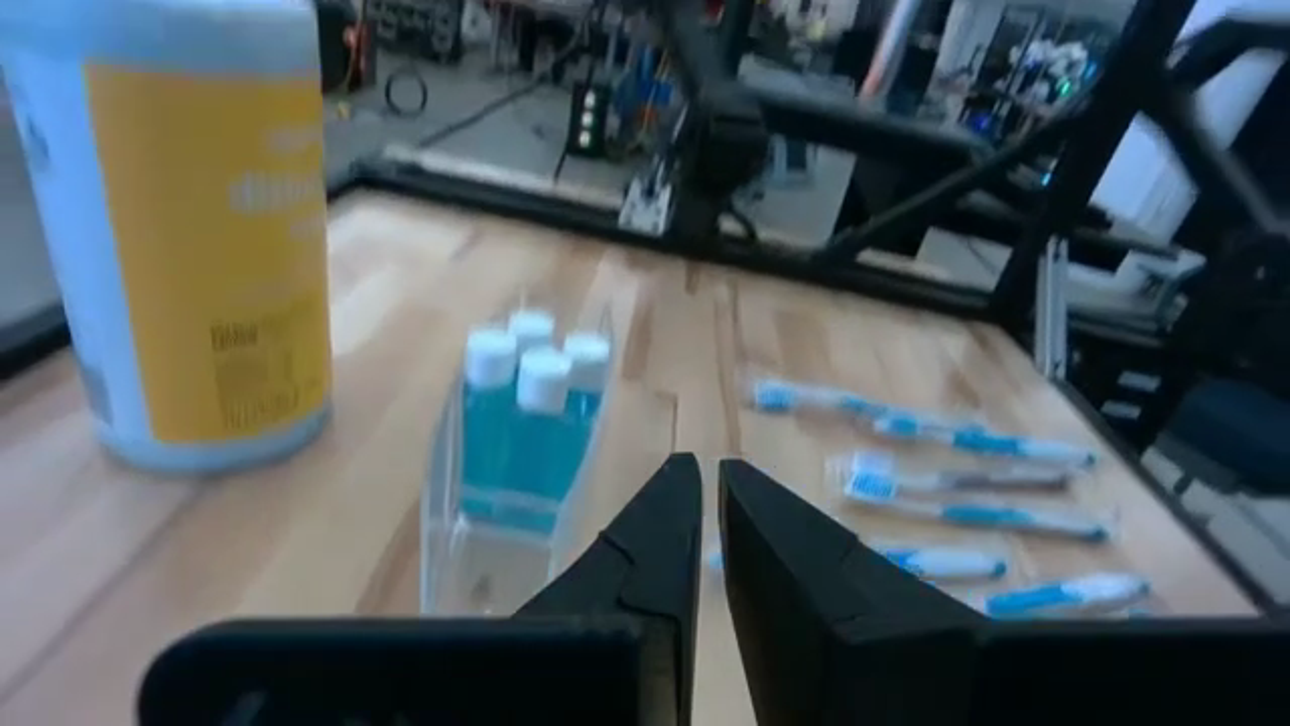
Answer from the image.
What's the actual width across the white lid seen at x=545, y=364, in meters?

It's about 0.021 m across.

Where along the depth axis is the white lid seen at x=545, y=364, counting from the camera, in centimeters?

It's roughly 28.7 cm from the lens.

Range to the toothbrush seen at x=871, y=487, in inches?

Roughly 15.9 in from the viewpoint.

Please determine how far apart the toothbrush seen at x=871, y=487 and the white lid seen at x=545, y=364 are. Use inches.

9.1 in

